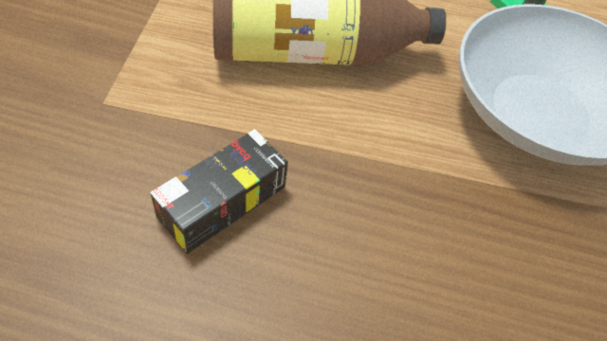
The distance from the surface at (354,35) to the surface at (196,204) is 7.3 inches.
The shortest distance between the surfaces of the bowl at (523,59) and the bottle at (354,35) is 0.7 inches.
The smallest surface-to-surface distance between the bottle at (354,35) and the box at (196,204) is 3.2 inches.
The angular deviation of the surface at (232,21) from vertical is 34°.
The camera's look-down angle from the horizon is 54°.
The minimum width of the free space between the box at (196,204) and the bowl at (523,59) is 5.8 inches.
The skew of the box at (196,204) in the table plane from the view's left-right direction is 42°.
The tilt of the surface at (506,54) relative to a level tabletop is 35°.
